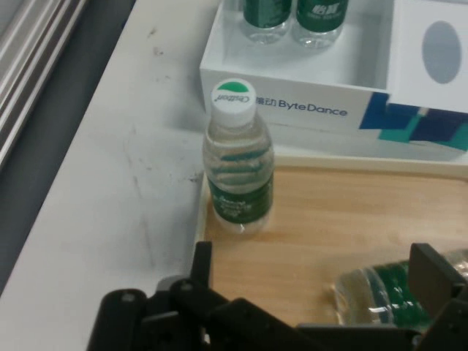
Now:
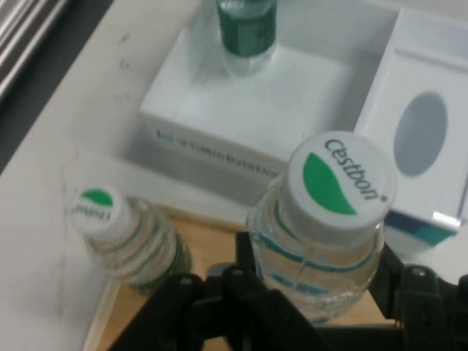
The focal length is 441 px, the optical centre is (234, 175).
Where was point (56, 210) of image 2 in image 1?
[126, 179]
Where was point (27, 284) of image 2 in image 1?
[114, 246]
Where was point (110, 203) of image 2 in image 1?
[246, 90]
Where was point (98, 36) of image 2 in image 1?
[127, 34]
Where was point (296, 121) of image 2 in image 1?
[324, 74]
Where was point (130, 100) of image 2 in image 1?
[171, 80]
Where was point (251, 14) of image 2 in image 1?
out of view
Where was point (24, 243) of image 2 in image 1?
[102, 212]
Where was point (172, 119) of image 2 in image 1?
[231, 71]
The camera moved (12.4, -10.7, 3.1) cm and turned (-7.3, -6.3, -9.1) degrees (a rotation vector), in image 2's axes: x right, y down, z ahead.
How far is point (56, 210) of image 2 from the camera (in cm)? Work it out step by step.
In image 1: (126, 179)
Lens distortion: small
Without the rotation = (126, 179) rotated by (7.3, 6.3, 9.1) degrees = (181, 110)
Disparity in x = 181 - 56 = 125 px
Pixels from centre = 181 - 234 = -53 px
Depth = (focal length · move right - pixels from centre · move ahead) / disparity = (441 · 12.4 - (-53) · 3.1) / 125 = (5468.4 - (-164.3)) / 125 = 5632.7 / 125 = 45.1 cm
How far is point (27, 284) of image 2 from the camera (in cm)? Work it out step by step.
In image 1: (114, 246)
Lens distortion: small
Without the rotation = (114, 246) rotated by (7.3, 6.3, 9.1) degrees = (161, 173)
Disparity in x = 161 - 27 = 134 px
Pixels from centre = 161 - 234 = -73 px
Depth = (focal length · move right - pixels from centre · move ahead) / disparity = (441 · 12.4 - (-73) · 3.1) / 134 = (5468.4 - (-226.3)) / 134 = 5694.7 / 134 = 42.5 cm
